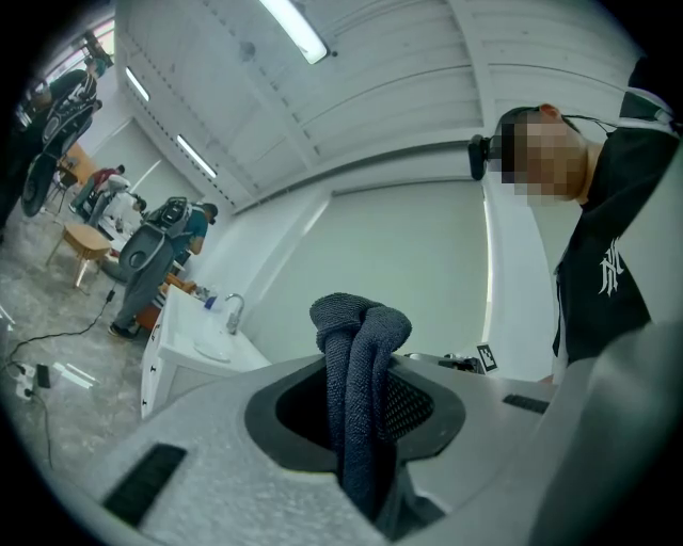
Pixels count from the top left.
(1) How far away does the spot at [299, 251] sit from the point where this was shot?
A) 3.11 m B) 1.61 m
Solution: B) 1.61 m
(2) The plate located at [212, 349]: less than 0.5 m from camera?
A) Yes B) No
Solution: B) No
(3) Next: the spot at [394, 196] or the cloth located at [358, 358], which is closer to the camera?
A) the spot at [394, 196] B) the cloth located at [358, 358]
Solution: B) the cloth located at [358, 358]
